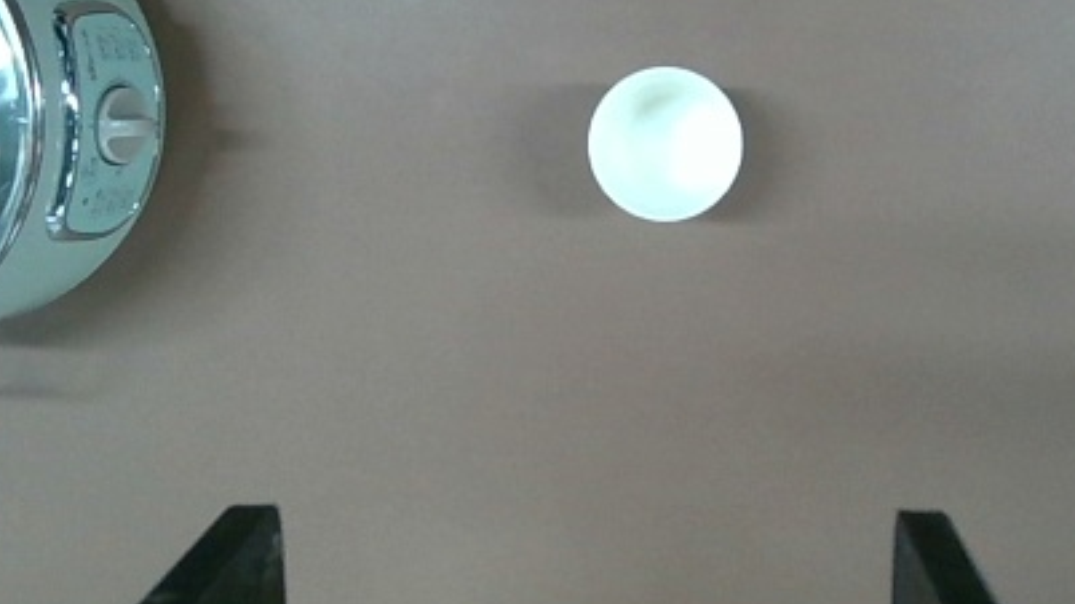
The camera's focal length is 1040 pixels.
Does the cup located at <661, 145> measure wider than 100 millimeters across? Yes or no?
No.

What is the depth value of the cup located at <661, 145>, in millimeters?
536 millimeters.

